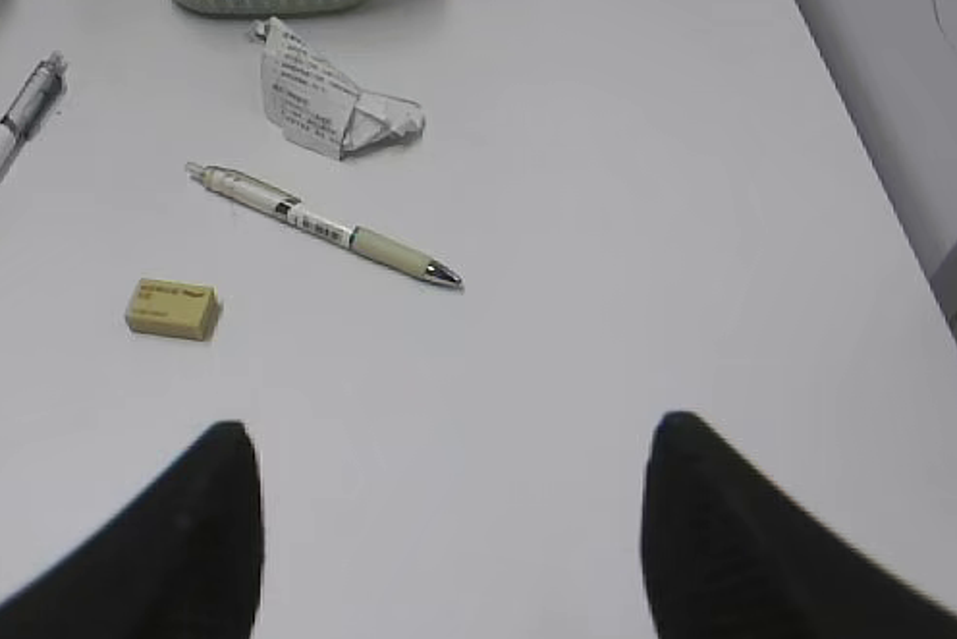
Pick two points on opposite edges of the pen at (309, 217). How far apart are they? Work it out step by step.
Physical size ≈ 14.6 cm
Edge pixels: (188, 166), (461, 283)
Size in pixels = √((461 - 188)² + (283 - 166)²) = 297 px
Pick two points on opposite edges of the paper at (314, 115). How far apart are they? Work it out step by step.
Physical size ≈ 4.1 cm
Edge pixels: (298, 143), (340, 74)
Size in pixels = √((340 - 298)² + (143 - 74)²) = 81 px
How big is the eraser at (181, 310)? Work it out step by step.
Physical size ≈ 3.5 cm
Edge pixels: (131, 304), (217, 315)
Size in pixels = √((217 - 131)² + (315 - 304)²) = 87 px
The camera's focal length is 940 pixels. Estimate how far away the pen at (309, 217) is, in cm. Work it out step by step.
Depth = focal length · physical size / size in pixels = 940 · 14.6 / 297 = 46.2 cm
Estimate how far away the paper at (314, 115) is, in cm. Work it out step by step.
Depth = focal length · physical size / size in pixels = 940 · 4.1 / 81 = 47.6 cm
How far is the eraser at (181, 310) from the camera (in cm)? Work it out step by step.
Depth = focal length · physical size / size in pixels = 940 · 3.5 / 87 = 37.8 cm
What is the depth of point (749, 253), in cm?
44.8
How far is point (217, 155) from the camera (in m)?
0.467
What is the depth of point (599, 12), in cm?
55.6
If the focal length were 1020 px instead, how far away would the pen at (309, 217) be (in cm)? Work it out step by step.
Depth = focal length · physical size / size in pixels = 1020 · 14.6 / 297 = 50.1 cm
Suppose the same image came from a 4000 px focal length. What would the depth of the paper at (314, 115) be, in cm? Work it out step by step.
Depth = focal length · physical size / size in pixels = 4000 · 4.1 / 81 = 202.5 cm
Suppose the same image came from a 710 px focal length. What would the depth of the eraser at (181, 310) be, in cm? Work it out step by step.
Depth = focal length · physical size / size in pixels = 710 · 3.5 / 87 = 28.6 cm
